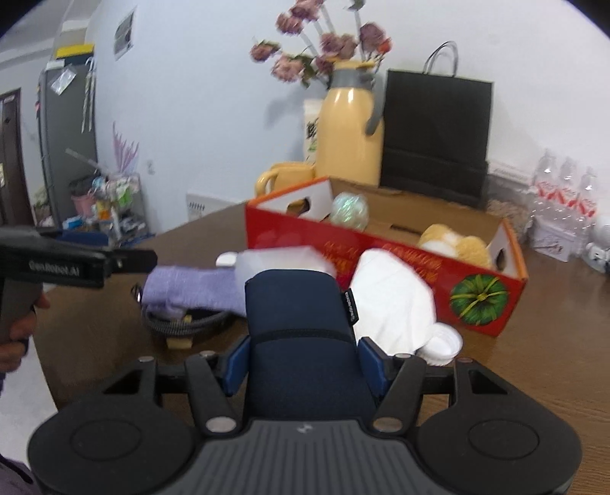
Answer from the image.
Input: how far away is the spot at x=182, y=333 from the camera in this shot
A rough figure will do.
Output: It's roughly 22 centimetres from the lens.
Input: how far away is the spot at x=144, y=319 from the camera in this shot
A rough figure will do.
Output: It's roughly 22 centimetres from the lens.
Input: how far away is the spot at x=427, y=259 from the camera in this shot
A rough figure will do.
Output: It's roughly 25 centimetres from the lens.
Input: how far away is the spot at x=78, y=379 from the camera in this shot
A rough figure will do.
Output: It's roughly 18 centimetres from the lens.
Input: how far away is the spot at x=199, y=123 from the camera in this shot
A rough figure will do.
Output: It's roughly 105 centimetres from the lens.
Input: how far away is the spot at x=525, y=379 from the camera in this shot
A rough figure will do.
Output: It's roughly 19 centimetres from the lens.
